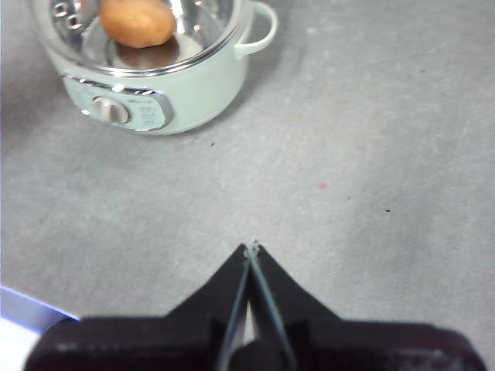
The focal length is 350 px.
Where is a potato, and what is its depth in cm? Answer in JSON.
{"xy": [138, 23], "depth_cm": 40.8}
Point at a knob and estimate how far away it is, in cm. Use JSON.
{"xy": [112, 111], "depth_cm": 38.3}
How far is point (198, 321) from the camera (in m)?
0.06
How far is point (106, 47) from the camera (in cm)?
46.0
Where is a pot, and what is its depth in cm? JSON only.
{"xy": [168, 88], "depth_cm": 37.2}
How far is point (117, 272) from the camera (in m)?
0.41
